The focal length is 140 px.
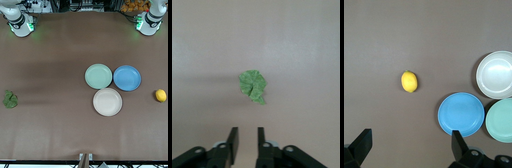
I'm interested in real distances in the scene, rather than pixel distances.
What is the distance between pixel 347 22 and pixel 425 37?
0.338 metres

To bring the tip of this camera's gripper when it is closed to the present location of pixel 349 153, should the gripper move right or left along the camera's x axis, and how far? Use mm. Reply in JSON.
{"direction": "left", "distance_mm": 40}

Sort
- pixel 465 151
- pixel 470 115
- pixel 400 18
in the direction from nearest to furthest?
pixel 465 151 → pixel 400 18 → pixel 470 115

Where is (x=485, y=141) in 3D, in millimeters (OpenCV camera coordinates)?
(261, 260, 623)

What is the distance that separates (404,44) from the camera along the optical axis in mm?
573

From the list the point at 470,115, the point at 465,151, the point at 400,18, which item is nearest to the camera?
the point at 465,151

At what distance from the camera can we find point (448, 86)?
595mm

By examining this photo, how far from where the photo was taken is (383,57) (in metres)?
0.578

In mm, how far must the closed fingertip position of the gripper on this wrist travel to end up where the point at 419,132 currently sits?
480

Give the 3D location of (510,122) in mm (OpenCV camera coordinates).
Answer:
(361, 167, 609)

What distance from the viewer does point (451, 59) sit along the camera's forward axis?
58.3cm

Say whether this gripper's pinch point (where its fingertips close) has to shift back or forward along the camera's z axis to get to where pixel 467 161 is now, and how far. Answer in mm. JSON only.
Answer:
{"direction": "back", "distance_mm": 67}

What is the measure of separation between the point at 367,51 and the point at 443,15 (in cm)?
35.6

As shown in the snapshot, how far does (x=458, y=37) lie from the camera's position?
1.883ft

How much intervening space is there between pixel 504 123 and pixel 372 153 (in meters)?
0.621

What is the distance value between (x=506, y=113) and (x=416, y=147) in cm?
43.0

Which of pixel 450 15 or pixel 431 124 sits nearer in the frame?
pixel 450 15

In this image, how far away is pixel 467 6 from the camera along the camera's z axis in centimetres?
56.2

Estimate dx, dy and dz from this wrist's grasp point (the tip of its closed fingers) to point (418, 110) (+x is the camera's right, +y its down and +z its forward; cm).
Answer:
(-2.3, 5.4, 44.3)

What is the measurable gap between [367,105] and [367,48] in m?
0.253

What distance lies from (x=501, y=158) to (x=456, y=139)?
0.128ft

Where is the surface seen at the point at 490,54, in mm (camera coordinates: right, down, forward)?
(250, -119, 560)

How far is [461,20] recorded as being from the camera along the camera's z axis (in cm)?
56.7

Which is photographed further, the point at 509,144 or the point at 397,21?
the point at 509,144

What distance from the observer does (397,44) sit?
1.880 feet

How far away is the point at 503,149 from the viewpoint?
2.061ft

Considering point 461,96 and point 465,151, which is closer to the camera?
point 465,151
